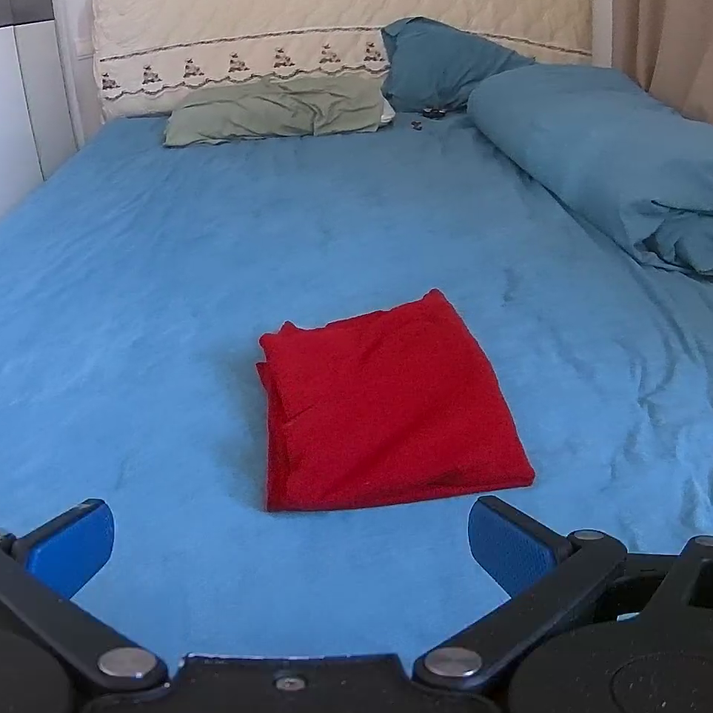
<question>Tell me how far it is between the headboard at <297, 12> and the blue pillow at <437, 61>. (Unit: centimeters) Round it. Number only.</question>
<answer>50</answer>
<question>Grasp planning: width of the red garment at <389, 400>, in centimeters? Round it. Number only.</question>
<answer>23</answer>
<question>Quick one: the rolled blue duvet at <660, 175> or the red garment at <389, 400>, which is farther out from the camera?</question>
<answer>rolled blue duvet</answer>
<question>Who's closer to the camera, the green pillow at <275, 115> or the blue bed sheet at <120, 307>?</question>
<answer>blue bed sheet</answer>
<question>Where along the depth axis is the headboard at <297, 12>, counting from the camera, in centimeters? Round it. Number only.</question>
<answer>156</answer>
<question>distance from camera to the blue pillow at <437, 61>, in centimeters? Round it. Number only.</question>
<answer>150</answer>
